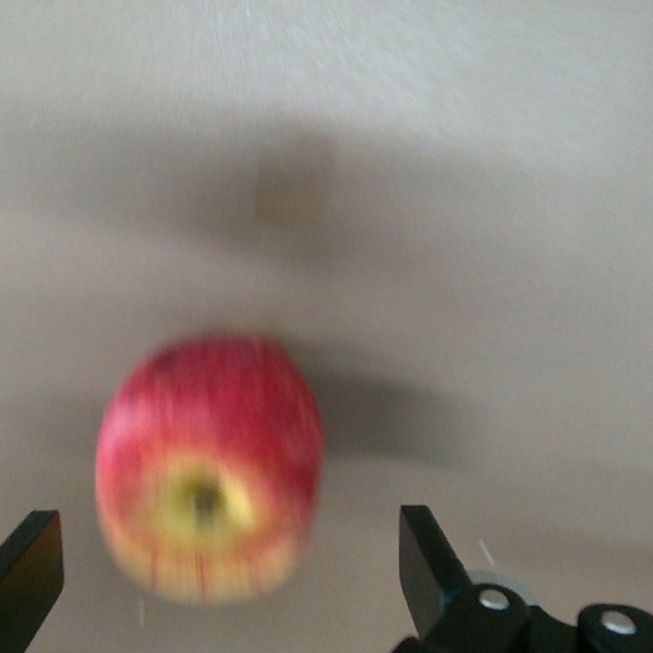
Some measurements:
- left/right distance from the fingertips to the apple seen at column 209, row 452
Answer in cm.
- 0.6 centimetres left
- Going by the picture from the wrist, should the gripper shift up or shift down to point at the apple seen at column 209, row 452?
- up
